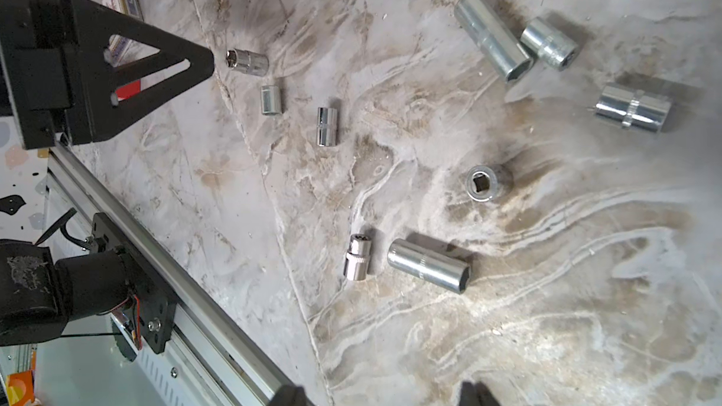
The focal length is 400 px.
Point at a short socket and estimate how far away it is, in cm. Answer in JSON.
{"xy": [248, 63], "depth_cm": 30.6}
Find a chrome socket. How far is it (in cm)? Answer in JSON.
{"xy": [496, 43], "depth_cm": 19.7}
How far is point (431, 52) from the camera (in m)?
0.235
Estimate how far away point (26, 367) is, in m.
0.784
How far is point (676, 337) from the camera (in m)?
0.171
